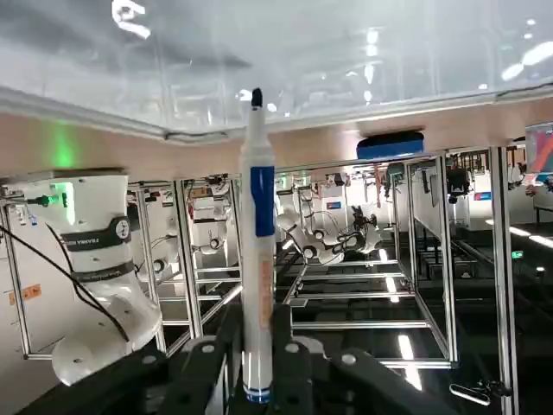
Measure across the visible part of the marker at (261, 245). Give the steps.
Actual span: about 1.2 cm
Edge pixels: (242, 245), (274, 245)
Span in pixels = 274 - 242 = 32 px
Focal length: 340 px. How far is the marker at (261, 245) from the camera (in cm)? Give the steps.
Depth = focal length * actual span / span in pixels = 340 * 1.2 / 32 = 12.8 cm
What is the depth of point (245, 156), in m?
0.122
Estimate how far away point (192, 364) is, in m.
0.099
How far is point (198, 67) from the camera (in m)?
0.135
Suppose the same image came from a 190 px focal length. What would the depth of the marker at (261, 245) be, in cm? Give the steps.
Depth = focal length * actual span / span in pixels = 190 * 1.2 / 32 = 7.1 cm
